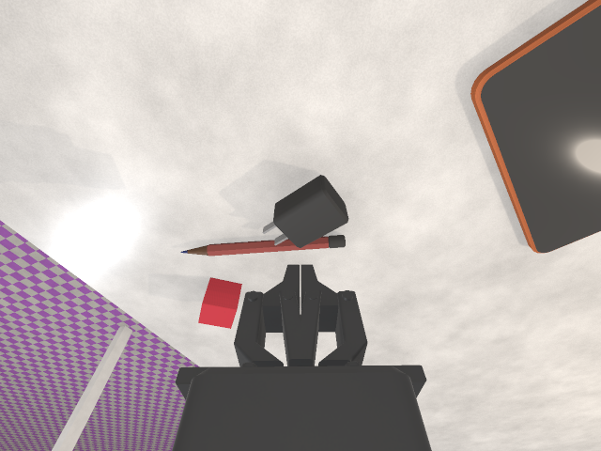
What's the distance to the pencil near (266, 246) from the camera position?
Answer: about 21.2 centimetres
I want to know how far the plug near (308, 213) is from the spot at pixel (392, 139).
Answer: about 6.6 centimetres
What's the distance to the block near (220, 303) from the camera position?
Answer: about 22.7 centimetres
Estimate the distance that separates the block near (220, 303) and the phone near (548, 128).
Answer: about 24.0 centimetres
